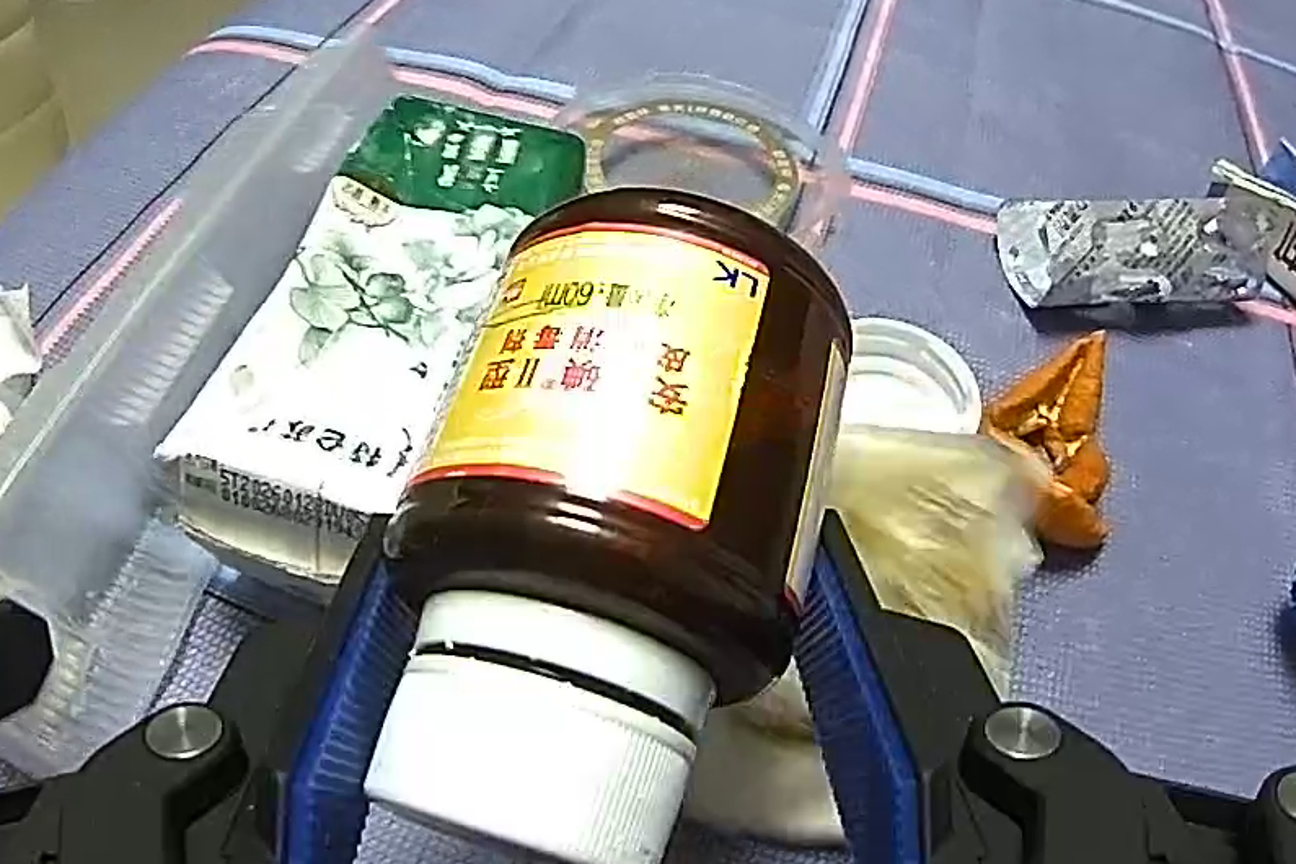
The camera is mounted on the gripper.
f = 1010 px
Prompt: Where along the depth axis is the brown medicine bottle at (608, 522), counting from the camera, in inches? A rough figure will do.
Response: ~3 in

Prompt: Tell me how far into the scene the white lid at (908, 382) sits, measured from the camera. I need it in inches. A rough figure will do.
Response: ~9 in

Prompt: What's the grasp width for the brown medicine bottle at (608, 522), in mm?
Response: ~39 mm

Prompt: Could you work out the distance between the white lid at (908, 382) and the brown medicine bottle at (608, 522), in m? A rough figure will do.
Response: ~0.15 m

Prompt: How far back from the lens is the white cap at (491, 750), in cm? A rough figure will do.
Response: ~8 cm

